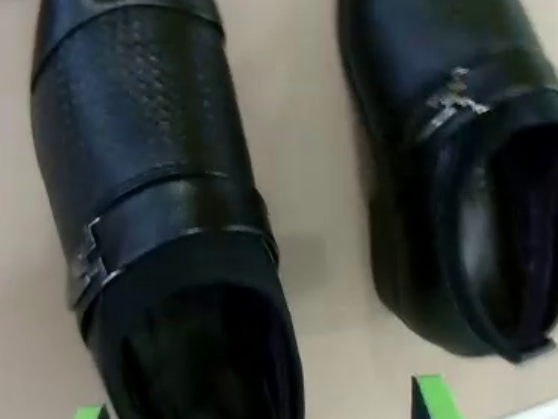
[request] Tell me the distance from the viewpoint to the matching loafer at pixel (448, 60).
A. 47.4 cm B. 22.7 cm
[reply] B
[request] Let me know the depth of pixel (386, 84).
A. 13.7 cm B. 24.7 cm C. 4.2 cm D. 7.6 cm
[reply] B
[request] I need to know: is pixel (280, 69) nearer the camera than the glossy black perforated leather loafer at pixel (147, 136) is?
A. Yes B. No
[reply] B
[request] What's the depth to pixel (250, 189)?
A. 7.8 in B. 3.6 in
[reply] A
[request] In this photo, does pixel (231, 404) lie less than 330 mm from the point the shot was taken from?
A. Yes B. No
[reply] A
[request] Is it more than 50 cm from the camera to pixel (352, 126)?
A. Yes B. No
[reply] B
